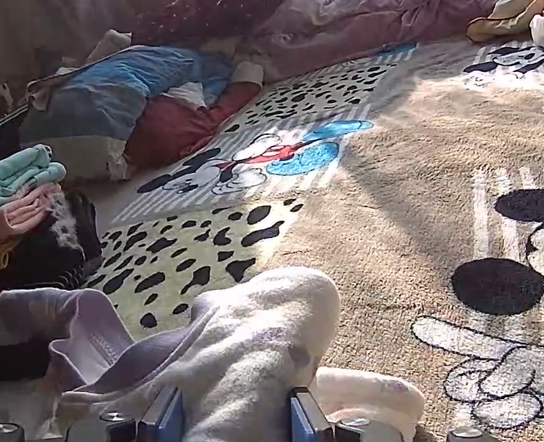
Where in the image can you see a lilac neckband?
[96, 342]

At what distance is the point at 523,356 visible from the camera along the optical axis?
26.4cm

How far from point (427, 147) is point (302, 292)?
0.433 metres

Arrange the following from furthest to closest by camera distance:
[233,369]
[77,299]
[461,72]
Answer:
1. [461,72]
2. [77,299]
3. [233,369]

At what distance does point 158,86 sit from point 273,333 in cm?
93.8

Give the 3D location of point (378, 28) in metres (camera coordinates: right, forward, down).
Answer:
(0.257, 1.154, -0.461)

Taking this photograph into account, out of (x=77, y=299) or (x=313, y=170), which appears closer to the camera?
(x=77, y=299)

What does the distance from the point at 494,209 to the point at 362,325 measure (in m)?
0.163

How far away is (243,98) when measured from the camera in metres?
1.134

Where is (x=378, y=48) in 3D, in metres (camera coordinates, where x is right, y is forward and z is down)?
(0.254, 1.156, -0.411)

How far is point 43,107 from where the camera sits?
106.2 centimetres

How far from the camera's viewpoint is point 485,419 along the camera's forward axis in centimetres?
23.8

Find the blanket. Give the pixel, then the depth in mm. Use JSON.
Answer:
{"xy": [413, 168], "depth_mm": 523}

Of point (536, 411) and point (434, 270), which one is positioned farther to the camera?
point (434, 270)

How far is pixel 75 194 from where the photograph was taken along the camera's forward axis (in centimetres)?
58.1

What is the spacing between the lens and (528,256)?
13.24 inches

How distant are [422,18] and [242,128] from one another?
0.537 m

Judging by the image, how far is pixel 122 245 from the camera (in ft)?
2.094

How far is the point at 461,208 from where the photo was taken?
1.395 feet
